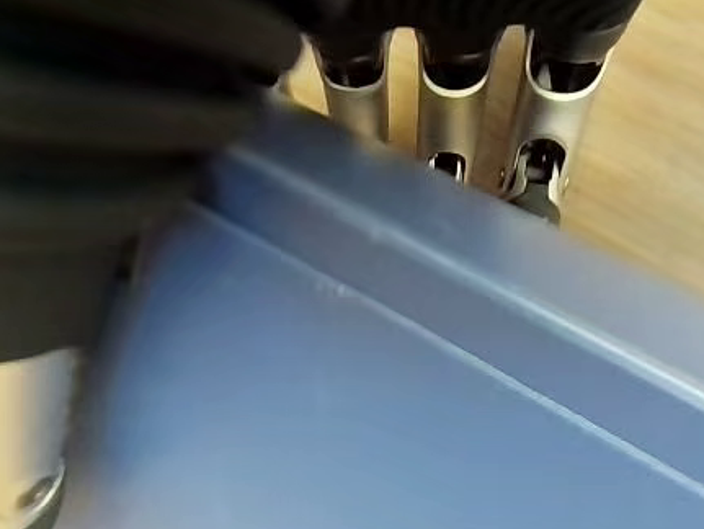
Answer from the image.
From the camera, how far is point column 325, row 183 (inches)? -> 3.1
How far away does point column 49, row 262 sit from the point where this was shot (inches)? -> 3.1
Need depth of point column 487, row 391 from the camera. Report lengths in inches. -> 3.2
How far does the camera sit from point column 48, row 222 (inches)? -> 2.8
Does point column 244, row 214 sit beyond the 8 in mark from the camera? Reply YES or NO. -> NO.
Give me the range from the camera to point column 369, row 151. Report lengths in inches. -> 3.5
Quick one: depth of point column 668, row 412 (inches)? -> 2.8
